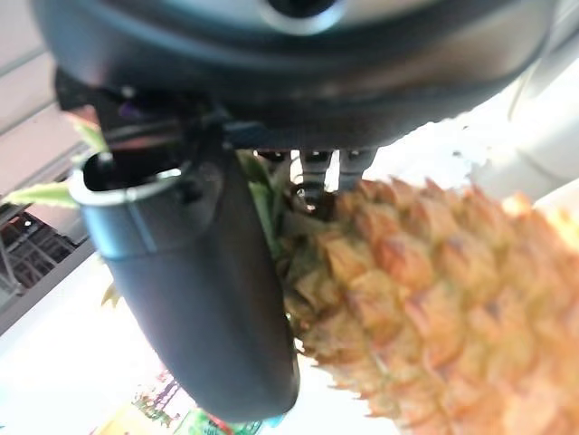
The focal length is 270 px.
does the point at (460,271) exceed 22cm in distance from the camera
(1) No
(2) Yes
1
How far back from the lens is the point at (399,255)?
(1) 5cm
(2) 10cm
2
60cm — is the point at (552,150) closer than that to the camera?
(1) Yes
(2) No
1
